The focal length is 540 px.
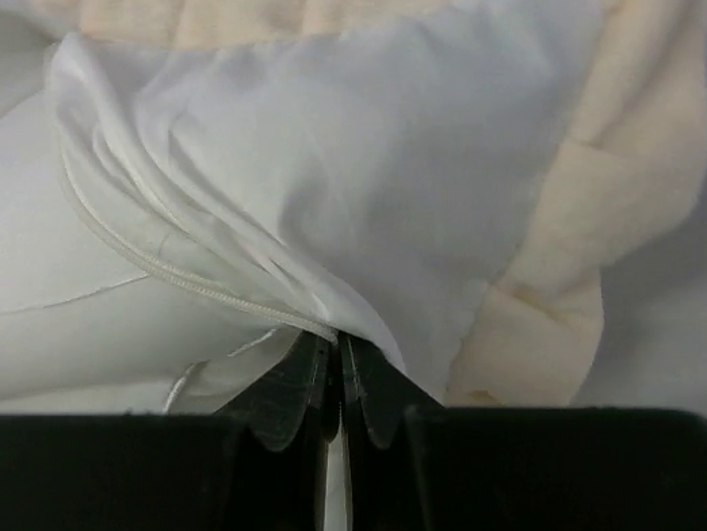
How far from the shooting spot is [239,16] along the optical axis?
236 mm

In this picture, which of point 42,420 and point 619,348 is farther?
point 619,348

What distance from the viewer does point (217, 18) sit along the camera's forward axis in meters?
0.240

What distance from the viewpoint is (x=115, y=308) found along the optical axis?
0.196m

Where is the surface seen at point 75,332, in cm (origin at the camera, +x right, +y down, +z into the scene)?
(-10.7, 2.6, 20.1)

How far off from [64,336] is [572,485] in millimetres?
212

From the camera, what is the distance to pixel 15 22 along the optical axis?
10.23 inches

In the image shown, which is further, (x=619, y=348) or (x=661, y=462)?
(x=619, y=348)

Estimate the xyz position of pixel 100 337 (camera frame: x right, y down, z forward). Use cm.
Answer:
(-9.5, 2.7, 19.7)

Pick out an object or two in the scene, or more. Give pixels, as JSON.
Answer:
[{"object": "frill", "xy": [638, 132]}]

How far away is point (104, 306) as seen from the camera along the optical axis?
198 millimetres

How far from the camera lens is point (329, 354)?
4.70 inches

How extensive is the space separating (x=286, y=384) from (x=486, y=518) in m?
0.067

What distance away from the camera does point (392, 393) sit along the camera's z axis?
0.292 ft

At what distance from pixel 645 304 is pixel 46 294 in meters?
0.247

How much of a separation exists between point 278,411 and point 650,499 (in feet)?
0.193

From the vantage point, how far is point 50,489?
0.100 ft
